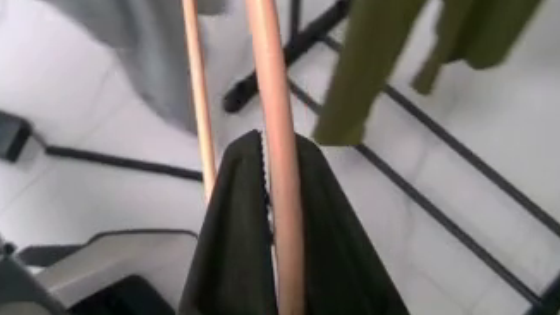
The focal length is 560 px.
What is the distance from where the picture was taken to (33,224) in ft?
3.603

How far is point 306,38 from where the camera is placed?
1.270 metres

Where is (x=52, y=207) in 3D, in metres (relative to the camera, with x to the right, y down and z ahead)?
(-0.478, 0.103, 1.112)

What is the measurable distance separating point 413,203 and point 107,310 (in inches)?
25.30

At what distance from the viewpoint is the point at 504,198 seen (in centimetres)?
116.0

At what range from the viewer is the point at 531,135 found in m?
1.214

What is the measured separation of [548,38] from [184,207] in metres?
0.895

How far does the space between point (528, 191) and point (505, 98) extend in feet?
0.695

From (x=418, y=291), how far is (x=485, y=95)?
18.03 inches

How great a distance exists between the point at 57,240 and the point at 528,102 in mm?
1034

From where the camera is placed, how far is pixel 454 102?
4.083ft

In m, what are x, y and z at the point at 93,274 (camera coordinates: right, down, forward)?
(-0.282, 0.175, 0.805)

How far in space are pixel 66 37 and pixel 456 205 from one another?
3.090 feet

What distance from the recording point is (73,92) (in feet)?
3.969

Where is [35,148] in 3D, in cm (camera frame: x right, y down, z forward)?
(-53.6, -2.0, 115.8)

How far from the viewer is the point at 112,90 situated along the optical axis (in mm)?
1215

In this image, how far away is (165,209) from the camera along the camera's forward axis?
112.4cm

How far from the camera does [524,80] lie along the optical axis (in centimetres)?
126.7
